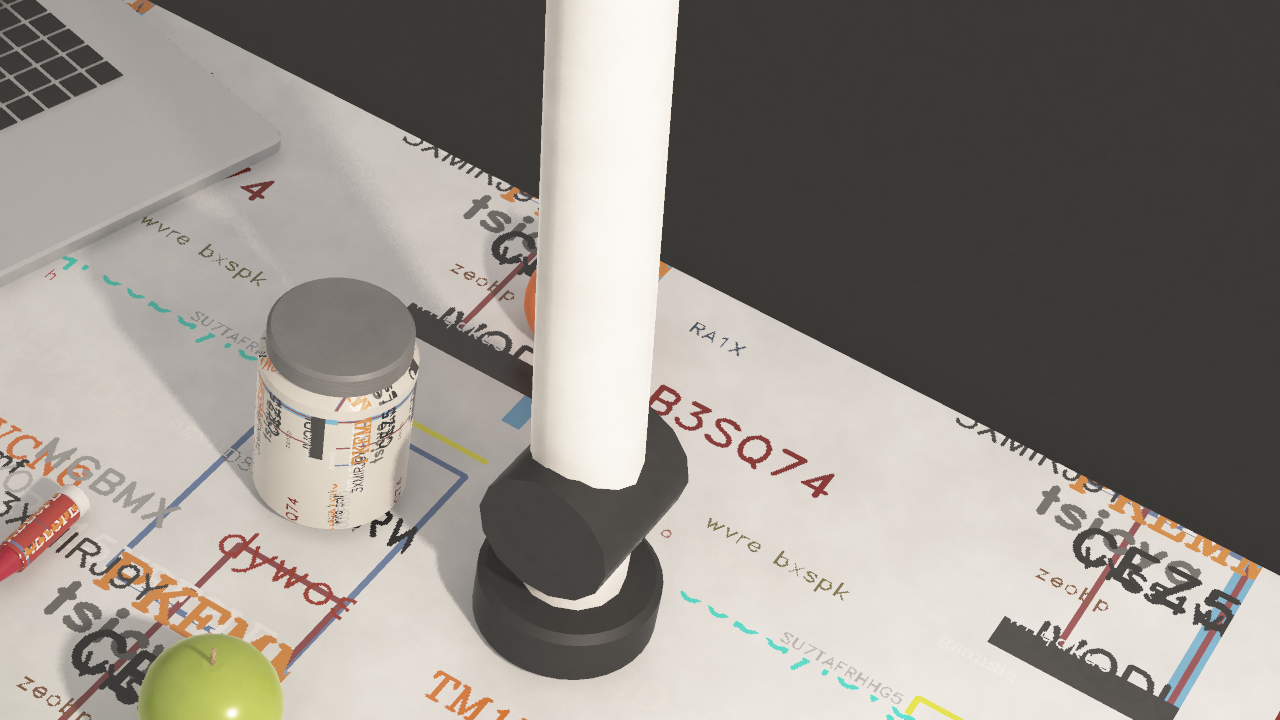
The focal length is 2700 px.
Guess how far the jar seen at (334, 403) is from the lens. roughly 1.34 m
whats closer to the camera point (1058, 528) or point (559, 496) point (559, 496)
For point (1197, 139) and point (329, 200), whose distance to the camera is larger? point (1197, 139)
